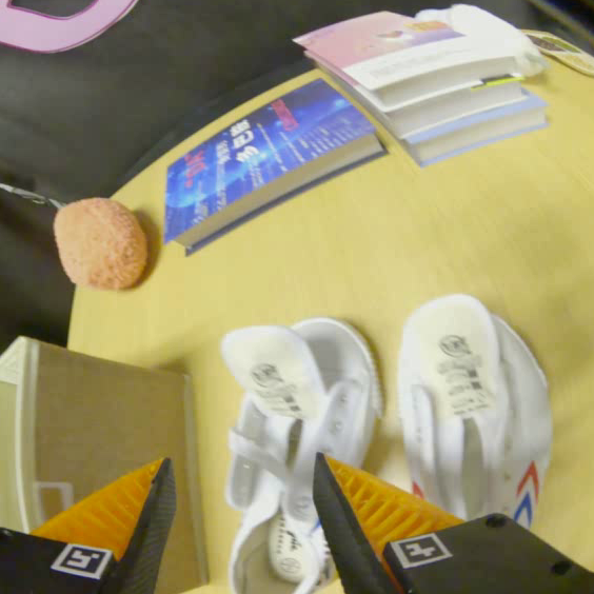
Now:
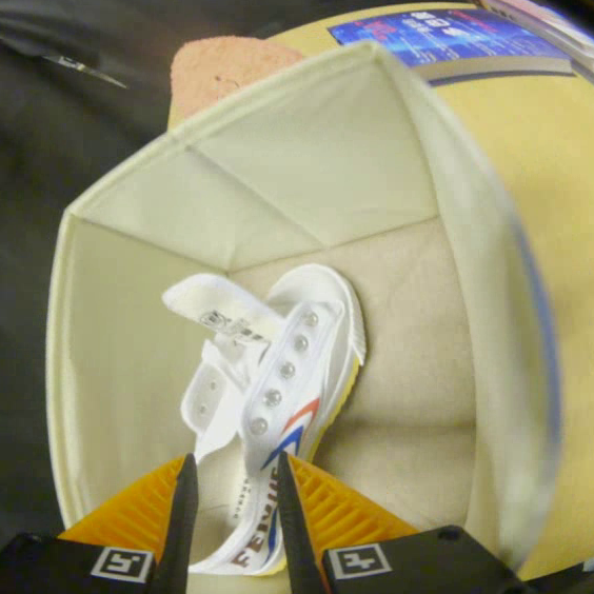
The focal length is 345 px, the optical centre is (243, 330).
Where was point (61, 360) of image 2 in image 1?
out of view
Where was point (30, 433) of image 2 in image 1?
out of view
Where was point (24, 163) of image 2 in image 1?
out of view
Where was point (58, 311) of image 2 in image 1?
out of view
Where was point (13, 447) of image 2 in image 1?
out of view
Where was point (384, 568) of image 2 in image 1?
on the gripper
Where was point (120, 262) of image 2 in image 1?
[8, 401]
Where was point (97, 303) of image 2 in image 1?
out of view
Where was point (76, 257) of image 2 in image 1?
out of view
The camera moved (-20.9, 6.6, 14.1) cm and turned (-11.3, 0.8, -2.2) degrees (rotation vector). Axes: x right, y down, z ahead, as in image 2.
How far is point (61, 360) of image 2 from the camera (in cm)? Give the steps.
In image 1: out of view, so can't triangulate
Estimated depth ≈ 16.3 cm
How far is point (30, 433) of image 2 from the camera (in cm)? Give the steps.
In image 1: out of view, so can't triangulate
Estimated depth ≈ 37.6 cm
